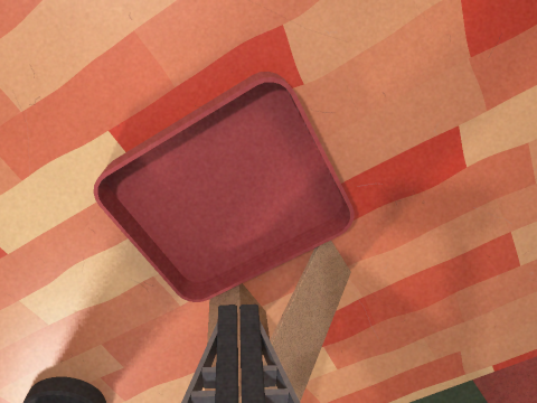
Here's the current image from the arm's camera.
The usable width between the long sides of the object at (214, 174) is 0.140 metres.
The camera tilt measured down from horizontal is 62 deg.
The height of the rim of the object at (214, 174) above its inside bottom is 0.025 metres.
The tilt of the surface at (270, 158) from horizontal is 0 deg.
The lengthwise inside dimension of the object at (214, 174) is 0.165 metres.
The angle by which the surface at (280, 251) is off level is 89 deg.
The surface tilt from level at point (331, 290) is 53 deg.
